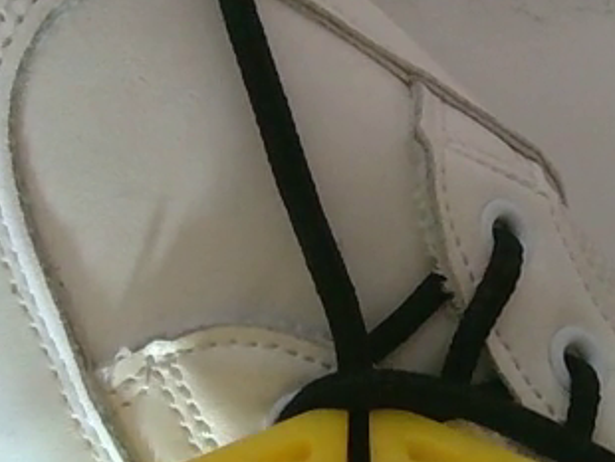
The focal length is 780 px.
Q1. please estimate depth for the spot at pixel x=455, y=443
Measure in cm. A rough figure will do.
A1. 8

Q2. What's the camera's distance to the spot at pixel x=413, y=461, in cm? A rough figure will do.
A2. 8

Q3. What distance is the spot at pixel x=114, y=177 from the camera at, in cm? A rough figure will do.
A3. 9

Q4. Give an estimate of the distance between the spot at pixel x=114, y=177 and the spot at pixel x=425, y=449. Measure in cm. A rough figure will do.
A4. 4

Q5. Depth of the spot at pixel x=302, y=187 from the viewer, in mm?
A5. 89

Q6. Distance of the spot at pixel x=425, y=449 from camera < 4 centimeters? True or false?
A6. False.

